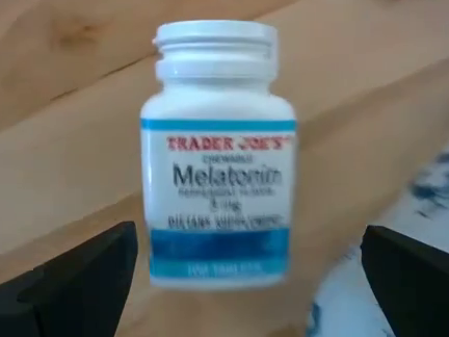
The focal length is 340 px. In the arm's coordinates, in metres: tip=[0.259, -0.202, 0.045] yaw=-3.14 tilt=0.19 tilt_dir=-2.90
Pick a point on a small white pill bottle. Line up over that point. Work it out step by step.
Small white pill bottle: at (218, 153)
Going straight down, the gripper lands at: (249, 235)
Error right in the image ≈ -0.010 m
Error up in the image ≈ 0.028 m
Image right, in the arm's axes = (cos(yaw), sin(yaw)) = (cos(-3.14), sin(-3.14)) = (-1.000, -0.002)
Image up, in the arm's axes = (-sin(yaw), cos(yaw)) = (0.002, -1.000)
Move = error right * image right + error up * image up = -0.010 * (-1.000, -0.002) + 0.028 * (0.002, -1.000) = (0.010, -0.028) m
Goal = tip + move = (0.259, -0.202) + (0.010, -0.028) = (0.269, -0.230) m
Length of the move = sqrt(0.010^2 + (-0.028)^2) = 0.030 m
Lined up to begin with (within 0.02 m)? 0.030 >= 0.02, so no
